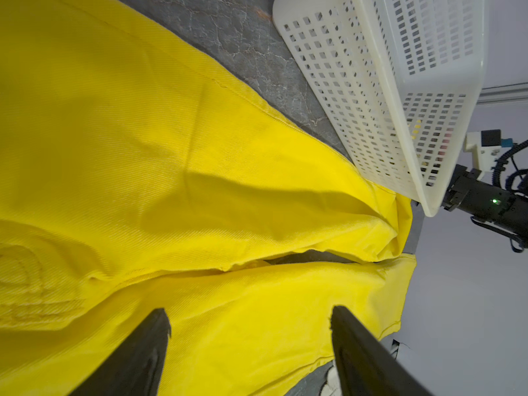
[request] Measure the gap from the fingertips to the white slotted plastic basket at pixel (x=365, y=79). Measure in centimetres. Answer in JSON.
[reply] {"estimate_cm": 19.8}
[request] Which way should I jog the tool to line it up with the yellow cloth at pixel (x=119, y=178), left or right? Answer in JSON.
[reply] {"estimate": "left"}
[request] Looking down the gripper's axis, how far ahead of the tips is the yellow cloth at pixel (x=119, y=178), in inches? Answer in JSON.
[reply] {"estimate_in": 2.7}
